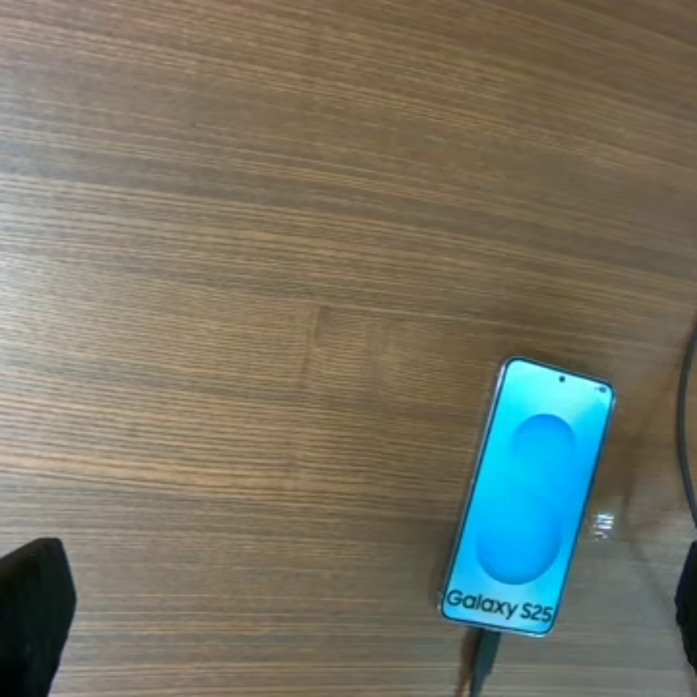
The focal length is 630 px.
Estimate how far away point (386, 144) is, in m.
0.323
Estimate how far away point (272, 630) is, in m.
0.319
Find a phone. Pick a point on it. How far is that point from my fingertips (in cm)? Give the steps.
Where the fingertips would meet: pixel (376, 572), depth ≈ 9.5 cm
Phone: pixel (550, 409), depth ≈ 34.1 cm
Forward = object depth - fingertip depth = 34.1 - 9.5 = 24.6 cm
Right of the fingertips ≈ 9.2 cm
Down from the fingertips ≈ -0.2 cm
Straight-line distance = sqrt(forward^2 + right^2 + down^2) = sqrt(24.6^2 + 9.2^2 + (-0.2)^2) = 26.3 cm
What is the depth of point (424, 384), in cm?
33.3
